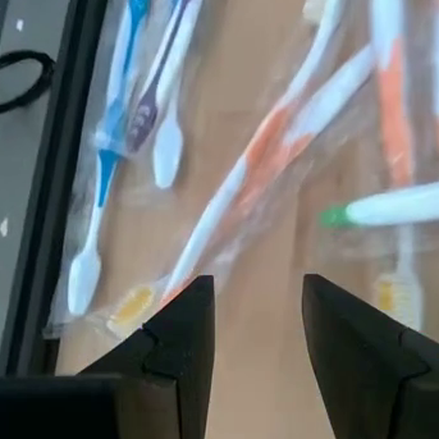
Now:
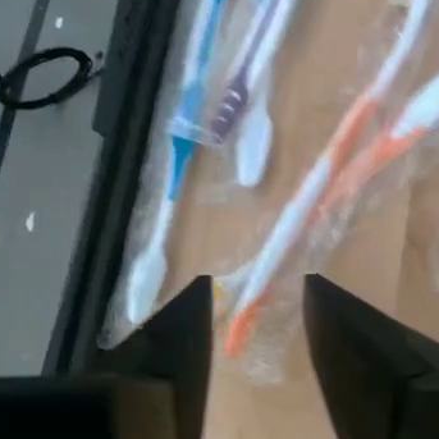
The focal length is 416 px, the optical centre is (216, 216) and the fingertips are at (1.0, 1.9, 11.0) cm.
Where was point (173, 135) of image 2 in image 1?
[97, 146]
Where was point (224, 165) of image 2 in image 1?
[143, 171]
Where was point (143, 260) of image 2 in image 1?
[79, 260]
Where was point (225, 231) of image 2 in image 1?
[149, 229]
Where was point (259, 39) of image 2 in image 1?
[164, 60]
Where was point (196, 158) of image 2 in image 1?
[120, 165]
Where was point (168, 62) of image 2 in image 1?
[95, 76]
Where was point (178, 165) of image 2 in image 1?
[104, 173]
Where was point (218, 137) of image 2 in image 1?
[132, 148]
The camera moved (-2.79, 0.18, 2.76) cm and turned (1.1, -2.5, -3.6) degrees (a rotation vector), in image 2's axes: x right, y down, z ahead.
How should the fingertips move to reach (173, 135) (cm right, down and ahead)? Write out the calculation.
Match in image 1: (97, 146)
Lens distortion: small
Without the rotation = (97, 146) rotated by (-1.1, 2.5, 3.6) degrees = (121, 148)
Shift in x = 121 - 173 = -52 px
Pixels from centre = 121 - 216 = -95 px
Depth = (focal length * move right - pixels from centre * move ahead) / shift = (416 * (-2.79) - (-95) * 2.76) / (-52) = (-1160.64 - (-262.2)) / (-52) = -898.44 / (-52) = 17.3 cm
Right of the camera = (x - centre x) * depth / focal length = (173 - 216) * 17.3 / 416 = -1.8 cm
Down from the camera = (y - centre y) * depth / focal length = (135 - 216) * 17.3 / 416 = -3.4 cm
From the fingertips = (right, down, depth) - fingertips = (-1.8, -3.4, 17.3) - (1.0, 1.9, 11.0) = (-2.8, -5.3, 6.3) cm
Between the fingers? no
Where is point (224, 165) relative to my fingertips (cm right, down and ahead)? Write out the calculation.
Match in image 1: (143, 171)
Lens distortion: small
Without the rotation = (143, 171) rotated by (-1.1, 2.5, 3.6) degrees = (164, 175)
Shift in x = 164 - 224 = -60 px
Pixels from centre = 164 - 216 = -52 px
Depth = (focal length * move right - pixels from centre * move ahead) / shift = (416 * (-2.79) - (-52) * 2.76) / (-60) = (-1160.64 - (-143.52)) / (-60) = -1017.12 / (-60) = 17.0 cm
Right of the camera = (x - centre x) * depth / focal length = (224 - 216) * 17.0 / 416 = 0.3 cm
Down from the camera = (y - centre y) * depth / focal length = (165 - 216) * 17.0 / 416 = -2.1 cm
From the fingertips = (right, down, depth) - fingertips = (0.3, -2.1, 17.0) - (1.0, 1.9, 11.0) = (-0.7, -4.0, 6.0) cm
Between the fingers? no
